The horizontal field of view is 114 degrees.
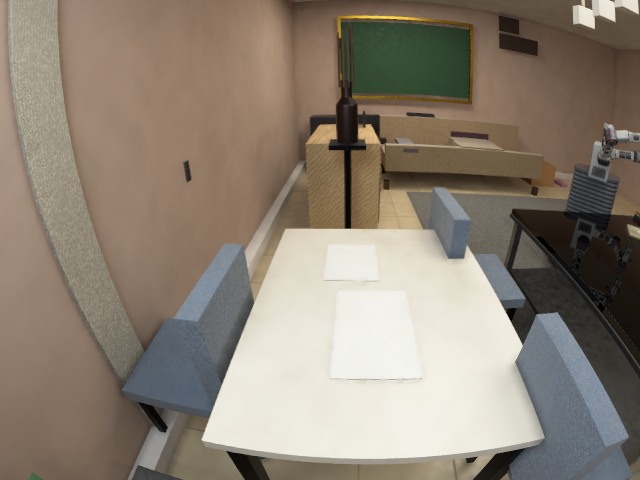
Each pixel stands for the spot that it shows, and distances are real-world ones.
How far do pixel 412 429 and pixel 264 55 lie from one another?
141.43 inches

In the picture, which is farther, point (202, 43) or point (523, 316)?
point (523, 316)

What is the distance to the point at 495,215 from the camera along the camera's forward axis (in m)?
3.551

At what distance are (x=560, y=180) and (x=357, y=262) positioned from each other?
18.720 feet

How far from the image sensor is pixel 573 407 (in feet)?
1.663

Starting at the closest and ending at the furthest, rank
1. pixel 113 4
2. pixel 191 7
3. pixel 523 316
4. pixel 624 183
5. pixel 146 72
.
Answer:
pixel 113 4
pixel 146 72
pixel 191 7
pixel 523 316
pixel 624 183

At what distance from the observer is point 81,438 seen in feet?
2.567

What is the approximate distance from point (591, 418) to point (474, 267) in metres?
0.944

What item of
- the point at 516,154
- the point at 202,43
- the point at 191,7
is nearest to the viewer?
the point at 191,7

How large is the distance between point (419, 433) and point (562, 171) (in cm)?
676.1

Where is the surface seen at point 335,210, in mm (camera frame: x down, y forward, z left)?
(-297, 3230, -156)

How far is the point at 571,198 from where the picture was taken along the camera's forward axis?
7.273 ft

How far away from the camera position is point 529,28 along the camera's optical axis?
402.0 cm

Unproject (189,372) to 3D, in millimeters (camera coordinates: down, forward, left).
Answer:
(539, 1160, 531)

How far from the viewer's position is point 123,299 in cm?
116.3

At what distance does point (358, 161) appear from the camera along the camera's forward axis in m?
2.973

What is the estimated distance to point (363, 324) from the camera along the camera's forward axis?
1.057 m

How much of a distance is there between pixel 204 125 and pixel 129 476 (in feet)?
6.610

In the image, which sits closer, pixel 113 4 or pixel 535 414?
pixel 535 414

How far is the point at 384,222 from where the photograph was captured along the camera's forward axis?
3.495 metres

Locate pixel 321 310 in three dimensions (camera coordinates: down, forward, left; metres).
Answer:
(0.255, 1.142, -0.005)

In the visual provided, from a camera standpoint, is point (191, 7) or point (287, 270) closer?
point (287, 270)

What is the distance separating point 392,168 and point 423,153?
0.486 meters
